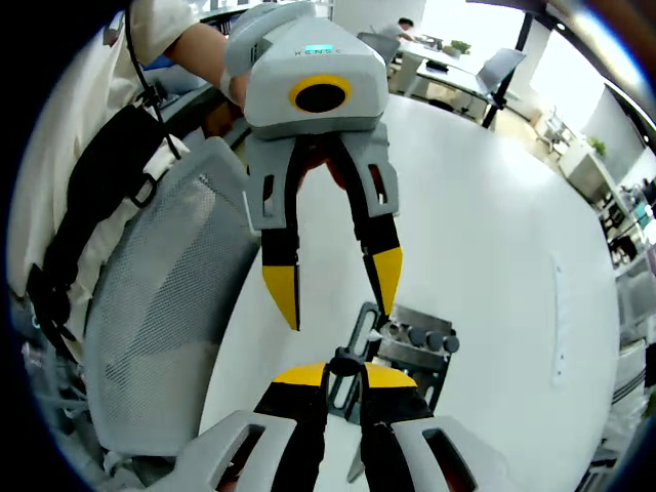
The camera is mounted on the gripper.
Prompt: Calculate the distance from the rubber stopper at (344, 363) to the point at (377, 169). (Unit: m) Digits only.
Response: 0.121

Prompt: Not the pixel distance, the real one: how far is the point at (458, 416) from the point at (203, 301)? (Unit: m) Digits only.
Response: 0.403

Prompt: In the actual world, the point at (160, 281) is how far from the point at (445, 302)? (Unit: m) Digits only.
Response: 0.390

Prompt: Distance of the point at (377, 169) from the lens? (Unit: m) Digits only.
Response: 0.132

Prompt: What depth does the camera see the rubber stopper at (344, 363) at? (Unit: m) Digits only.
Response: 0.113

Prompt: camera to the point at (428, 232) distance pls
(Unit: m) Digits only.
Response: 0.328

Prompt: If I drew a straight line from the point at (428, 232) to the point at (196, 404), how long would it be? (Unit: m) Digits only.
Response: 0.454

Prompt: Estimate how far from the lens the point at (445, 302) is. (Unit: m) Digits only.
Response: 0.282

